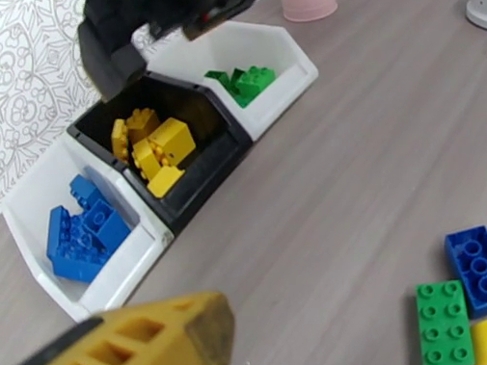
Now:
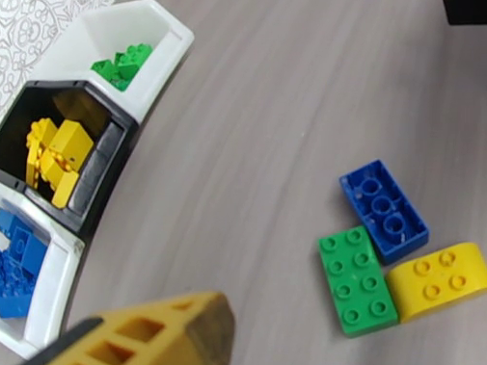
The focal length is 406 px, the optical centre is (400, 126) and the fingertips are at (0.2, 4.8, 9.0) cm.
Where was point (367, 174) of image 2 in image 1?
[471, 237]
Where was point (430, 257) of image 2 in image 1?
out of view
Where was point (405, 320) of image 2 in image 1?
out of view
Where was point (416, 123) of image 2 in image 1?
out of view
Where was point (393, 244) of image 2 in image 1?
[484, 301]
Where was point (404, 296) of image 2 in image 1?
[484, 347]
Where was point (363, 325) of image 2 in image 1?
out of view
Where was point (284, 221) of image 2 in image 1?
[385, 263]
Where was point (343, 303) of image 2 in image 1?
[429, 344]
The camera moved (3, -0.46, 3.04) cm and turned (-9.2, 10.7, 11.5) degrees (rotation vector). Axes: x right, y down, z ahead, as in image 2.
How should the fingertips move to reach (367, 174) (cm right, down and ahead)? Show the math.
In image 1: (471, 237)
Lens distortion: too large to triangulate
Depth by eye ≈ 27.6 cm
Right of the camera = (x − centre x) × depth ÷ focal length = (367 − 400) × 27.6 ÷ 406 = -2.2 cm
Down from the camera = (y − centre y) × depth ÷ focal length = (174 − 126) × 27.6 ÷ 406 = 3.3 cm
Offset = (right, down, depth) − fingertips = (-2.2, 3.3, 27.6) − (0.2, 4.8, 9.0) = (-2.4, -1.5, 18.6) cm
Is that point where the fingertips would close? no
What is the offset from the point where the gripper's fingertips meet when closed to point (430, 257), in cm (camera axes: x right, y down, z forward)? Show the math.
In image 1: out of view, so can't triangulate
Depth by eye ≈ 23.0 cm
Right of the camera ≈ 1.8 cm
Down from the camera ≈ 7.8 cm
Offset = (right, down, depth) − fingertips = (1.8, 7.8, 23.0) − (0.2, 4.8, 9.0) = (1.6, 3.0, 14.0) cm
Is that point where the fingertips would close? no
